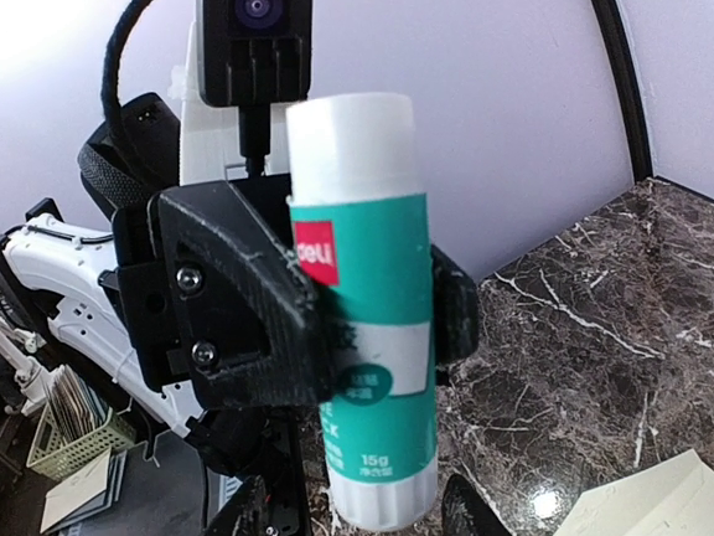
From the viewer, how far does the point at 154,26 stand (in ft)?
1.388

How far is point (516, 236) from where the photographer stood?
25.73 inches

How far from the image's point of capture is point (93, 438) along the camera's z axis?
62.7 cm

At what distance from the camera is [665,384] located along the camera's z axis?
344mm

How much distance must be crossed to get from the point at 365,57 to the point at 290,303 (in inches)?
20.30

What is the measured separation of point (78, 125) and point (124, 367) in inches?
12.56

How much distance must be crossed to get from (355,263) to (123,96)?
530 mm

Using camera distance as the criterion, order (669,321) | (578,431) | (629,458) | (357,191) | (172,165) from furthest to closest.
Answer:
(669,321) > (578,431) > (629,458) > (172,165) > (357,191)

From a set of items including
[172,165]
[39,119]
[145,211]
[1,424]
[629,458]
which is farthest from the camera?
[1,424]

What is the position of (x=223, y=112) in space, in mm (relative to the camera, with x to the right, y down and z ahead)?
(-46, -54, 137)

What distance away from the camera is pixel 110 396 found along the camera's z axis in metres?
0.615

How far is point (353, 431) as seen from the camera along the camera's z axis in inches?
2.74

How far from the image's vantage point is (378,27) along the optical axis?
0.485 meters

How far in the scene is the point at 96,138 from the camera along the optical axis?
0.166m

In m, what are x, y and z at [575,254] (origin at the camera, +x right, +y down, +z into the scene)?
(0.317, -0.020, 0.561)

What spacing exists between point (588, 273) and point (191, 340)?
0.548m

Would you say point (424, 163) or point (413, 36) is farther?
point (424, 163)

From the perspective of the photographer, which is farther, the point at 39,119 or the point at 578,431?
the point at 39,119

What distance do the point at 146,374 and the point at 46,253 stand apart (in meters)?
0.262

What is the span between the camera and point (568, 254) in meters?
0.568

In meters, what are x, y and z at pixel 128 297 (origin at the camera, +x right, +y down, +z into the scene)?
(-0.072, 0.009, 0.121)

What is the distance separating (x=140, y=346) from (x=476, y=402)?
15.93 inches
